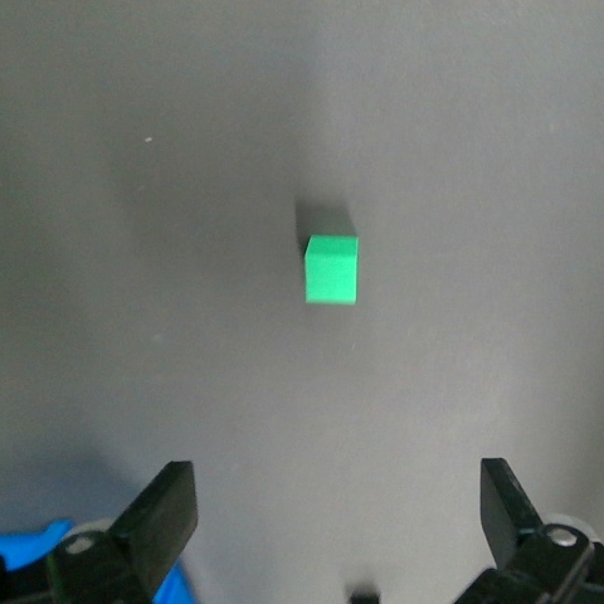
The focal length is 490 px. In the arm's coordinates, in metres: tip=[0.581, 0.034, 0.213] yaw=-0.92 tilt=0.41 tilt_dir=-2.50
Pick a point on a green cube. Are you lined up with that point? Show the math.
Green cube: at (332, 269)
Going straight down, the gripper lands at: (353, 268)
Gap right in the image ≈ -0.014 m
Gap up in the image ≈ 0.000 m
Image right, in the arm's axes = (cos(yaw), sin(yaw)) = (cos(-0.92), sin(-0.92)) = (0.606, -0.796)
Image up, in the arm's axes = (-sin(yaw), cos(yaw)) = (0.796, 0.606)
Move = gap right × image right + gap up × image up = -0.014 × (0.606, -0.796) + 0.000 × (0.796, 0.606) = (-0.008, 0.011) m
New position = tip + move = (0.581, 0.034) + (-0.008, 0.011) = (0.573, 0.045) m
Distance to move = √((-0.008)² + 0.011²) = 0.014 m
Lined up (within 0.02 m)? 0.014 < 0.02, so yes
